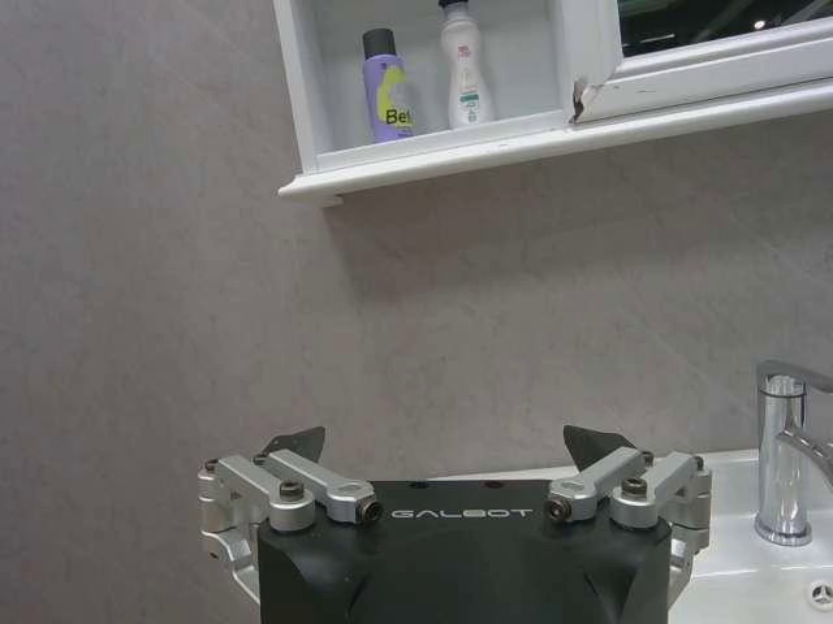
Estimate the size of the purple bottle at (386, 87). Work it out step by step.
Real size ~ 11.3 cm
Opposite edges: (378, 28), (394, 139)
Size in pixels = sqrt((394 - 378)**2 + (139 - 28)**2) = 112 px
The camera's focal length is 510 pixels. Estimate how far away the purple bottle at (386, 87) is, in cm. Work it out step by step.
Distance = focal length * real size / size in pixels = 510 * 11.3 / 112 = 51.5 cm
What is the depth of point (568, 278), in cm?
60.5
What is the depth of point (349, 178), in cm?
50.0
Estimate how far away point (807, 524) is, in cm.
53.8
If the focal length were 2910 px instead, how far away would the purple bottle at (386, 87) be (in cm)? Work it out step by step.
Distance = focal length * real size / size in pixels = 2910 * 11.3 / 112 = 293.6 cm
